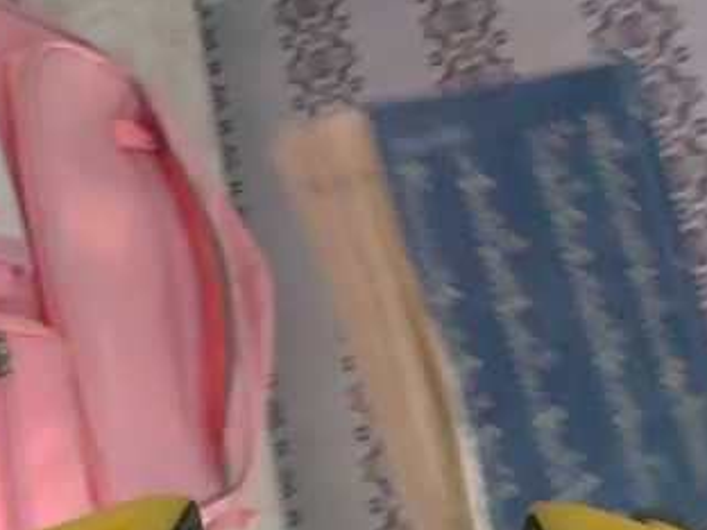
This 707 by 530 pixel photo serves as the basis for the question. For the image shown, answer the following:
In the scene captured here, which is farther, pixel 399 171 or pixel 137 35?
pixel 137 35

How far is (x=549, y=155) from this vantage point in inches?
9.26

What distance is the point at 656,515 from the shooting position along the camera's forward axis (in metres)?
0.242

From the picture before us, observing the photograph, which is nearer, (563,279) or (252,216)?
(563,279)

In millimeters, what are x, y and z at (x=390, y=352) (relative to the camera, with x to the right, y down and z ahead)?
(8, 19, 195)

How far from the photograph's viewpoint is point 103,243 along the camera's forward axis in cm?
38.6

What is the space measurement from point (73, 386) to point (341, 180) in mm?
182

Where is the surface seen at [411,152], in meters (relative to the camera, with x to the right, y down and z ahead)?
(0.013, -0.026, 0.205)

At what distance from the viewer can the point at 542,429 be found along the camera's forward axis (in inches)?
8.61

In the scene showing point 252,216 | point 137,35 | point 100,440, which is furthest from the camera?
point 252,216

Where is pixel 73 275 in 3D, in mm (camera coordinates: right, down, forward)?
(-112, 4, 357)

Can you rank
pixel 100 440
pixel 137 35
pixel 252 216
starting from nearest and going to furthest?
1. pixel 100 440
2. pixel 137 35
3. pixel 252 216

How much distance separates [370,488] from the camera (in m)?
0.765

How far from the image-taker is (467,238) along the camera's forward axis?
0.211 meters

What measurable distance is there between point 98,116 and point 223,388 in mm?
144

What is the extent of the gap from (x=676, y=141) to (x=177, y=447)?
480mm

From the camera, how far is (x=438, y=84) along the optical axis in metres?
0.782

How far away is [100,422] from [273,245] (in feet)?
1.596

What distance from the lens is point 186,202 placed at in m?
0.456

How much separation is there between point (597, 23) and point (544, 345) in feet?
1.887

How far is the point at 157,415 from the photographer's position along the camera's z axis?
391mm

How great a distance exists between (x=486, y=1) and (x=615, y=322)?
586mm

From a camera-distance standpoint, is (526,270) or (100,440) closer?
(526,270)
